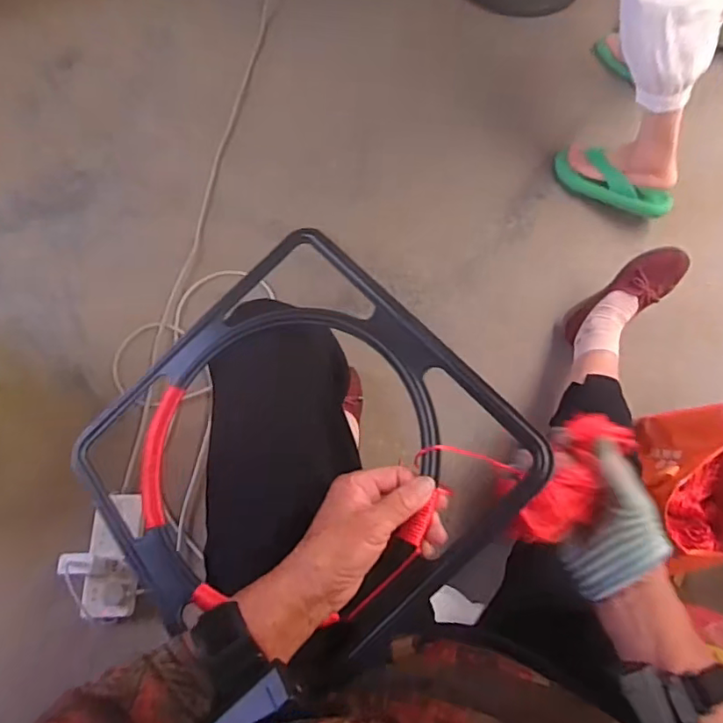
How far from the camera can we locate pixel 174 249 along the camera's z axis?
4.020 feet

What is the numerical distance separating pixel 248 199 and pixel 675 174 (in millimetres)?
911

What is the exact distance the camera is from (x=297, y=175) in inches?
51.36

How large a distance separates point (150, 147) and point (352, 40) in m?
0.594

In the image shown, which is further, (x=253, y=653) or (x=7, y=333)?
(x=7, y=333)

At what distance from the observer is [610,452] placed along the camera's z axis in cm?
47.0

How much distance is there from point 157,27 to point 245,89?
1.211 ft

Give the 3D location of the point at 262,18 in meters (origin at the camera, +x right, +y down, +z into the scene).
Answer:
(-0.263, -0.914, 1.511)

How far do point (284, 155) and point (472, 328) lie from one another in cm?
60.7

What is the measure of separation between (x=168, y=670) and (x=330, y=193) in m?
1.079

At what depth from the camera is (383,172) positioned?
1313 millimetres

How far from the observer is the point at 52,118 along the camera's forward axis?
1.418 meters

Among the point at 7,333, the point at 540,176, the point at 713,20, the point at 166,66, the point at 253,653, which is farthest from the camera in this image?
the point at 166,66

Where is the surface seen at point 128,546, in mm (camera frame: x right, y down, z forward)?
(-209, 166, 509)

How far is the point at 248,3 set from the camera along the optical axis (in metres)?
1.538

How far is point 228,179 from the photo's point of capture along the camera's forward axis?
1292 millimetres

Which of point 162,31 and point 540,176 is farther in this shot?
point 162,31

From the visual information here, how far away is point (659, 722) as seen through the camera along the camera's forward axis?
0.394 m

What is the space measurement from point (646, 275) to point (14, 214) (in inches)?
55.02

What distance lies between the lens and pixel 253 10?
152.3 centimetres

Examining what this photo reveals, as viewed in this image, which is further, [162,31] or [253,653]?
[162,31]

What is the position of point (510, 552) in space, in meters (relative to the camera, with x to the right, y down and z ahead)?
(0.179, 0.230, 0.681)

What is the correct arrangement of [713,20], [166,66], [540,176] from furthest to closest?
1. [166,66]
2. [540,176]
3. [713,20]
